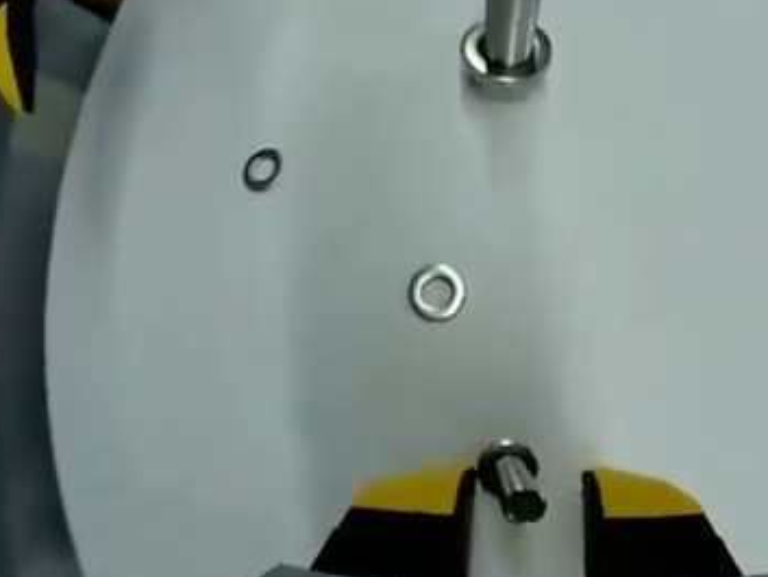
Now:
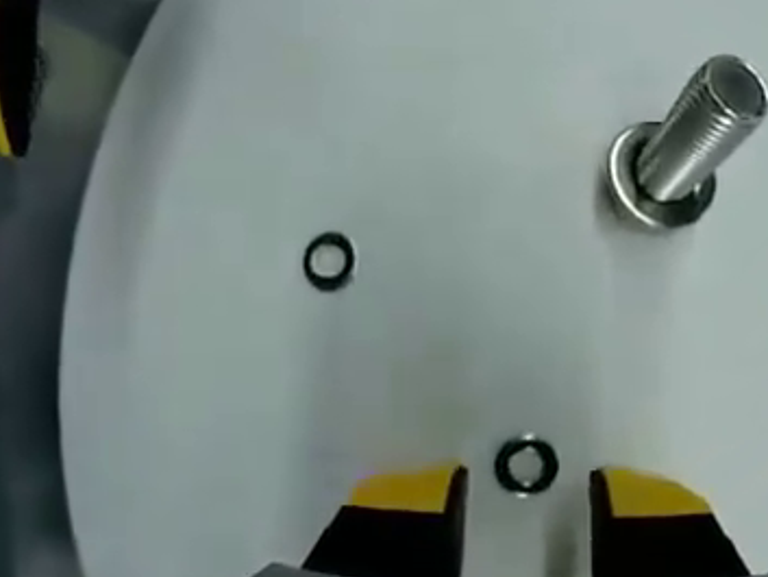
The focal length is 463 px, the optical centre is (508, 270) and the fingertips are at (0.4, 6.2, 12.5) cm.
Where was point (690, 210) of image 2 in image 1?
[533, 64]
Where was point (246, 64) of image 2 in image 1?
[187, 58]
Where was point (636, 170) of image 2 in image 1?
[485, 50]
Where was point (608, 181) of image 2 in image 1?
[466, 62]
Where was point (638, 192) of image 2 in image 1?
[490, 64]
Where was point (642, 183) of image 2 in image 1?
[493, 58]
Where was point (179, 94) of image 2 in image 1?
[135, 93]
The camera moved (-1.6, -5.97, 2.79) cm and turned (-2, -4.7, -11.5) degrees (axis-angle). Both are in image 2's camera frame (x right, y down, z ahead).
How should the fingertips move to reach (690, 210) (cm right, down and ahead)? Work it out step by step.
Same point in image 1: (533, 64)
Lens distortion: too large to triangulate
Estimated depth ≈ 13.1 cm
Right of the camera ≈ 5.5 cm
Down from the camera ≈ -1.8 cm
From the fingertips = (right, down, depth) - fingertips = (5.5, -1.8, 13.1) - (0.4, 6.2, 12.5) = (5.1, -8.0, 0.6) cm
Would the fingertips close on that exact spot? no
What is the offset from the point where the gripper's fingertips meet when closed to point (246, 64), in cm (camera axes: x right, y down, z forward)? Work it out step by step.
Same point in image 1: (187, 58)
Lens distortion: too large to triangulate
Estimated depth ≈ 15.7 cm
Right of the camera ≈ -11.0 cm
Down from the camera ≈ -8.7 cm
From the fingertips = (right, down, depth) - fingertips = (-11.0, -8.7, 15.7) - (0.4, 6.2, 12.5) = (-11.4, -14.9, 3.2) cm
Would the fingertips close on that exact spot? no
